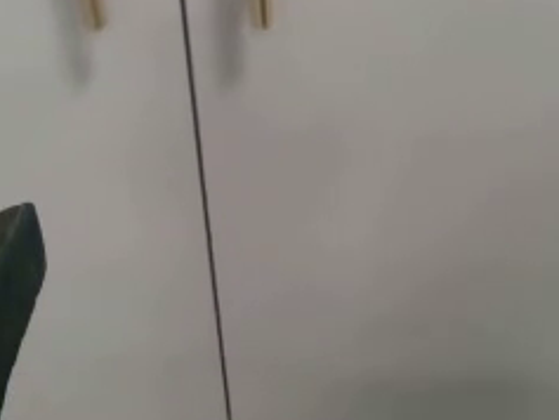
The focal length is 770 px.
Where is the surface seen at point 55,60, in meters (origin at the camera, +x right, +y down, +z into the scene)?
(-0.117, -0.078, 0.404)

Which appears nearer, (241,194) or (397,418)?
(241,194)

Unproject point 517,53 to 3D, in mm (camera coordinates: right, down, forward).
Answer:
(127, -83, 413)

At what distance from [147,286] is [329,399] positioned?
0.198 meters

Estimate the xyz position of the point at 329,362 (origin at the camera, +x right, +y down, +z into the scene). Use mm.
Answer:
(39, 118, 590)

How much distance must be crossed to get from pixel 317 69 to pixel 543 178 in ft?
0.537

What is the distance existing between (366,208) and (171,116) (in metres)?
0.137

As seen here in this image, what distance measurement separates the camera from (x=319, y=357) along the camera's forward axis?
0.585 m

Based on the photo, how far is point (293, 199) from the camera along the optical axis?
47.6 cm

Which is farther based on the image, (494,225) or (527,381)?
(527,381)

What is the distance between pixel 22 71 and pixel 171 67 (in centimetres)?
7.8

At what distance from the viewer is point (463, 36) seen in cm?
40.5

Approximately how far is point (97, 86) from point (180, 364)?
251mm

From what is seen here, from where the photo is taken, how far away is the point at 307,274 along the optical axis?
1.715 feet

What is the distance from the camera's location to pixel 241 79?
416 mm

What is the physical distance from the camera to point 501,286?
53.9 cm

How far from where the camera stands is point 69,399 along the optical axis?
60.8cm

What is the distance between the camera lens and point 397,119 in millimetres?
439

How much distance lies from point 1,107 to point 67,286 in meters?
0.145

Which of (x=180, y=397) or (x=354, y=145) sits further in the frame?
(x=180, y=397)

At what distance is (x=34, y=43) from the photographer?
398 mm
